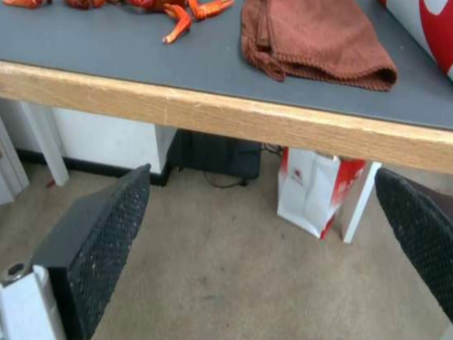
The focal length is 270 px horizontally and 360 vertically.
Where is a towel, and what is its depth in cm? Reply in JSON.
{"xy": [309, 33], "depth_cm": 27.3}
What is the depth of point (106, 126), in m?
1.074
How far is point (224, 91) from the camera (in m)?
0.218
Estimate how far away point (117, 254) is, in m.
0.094
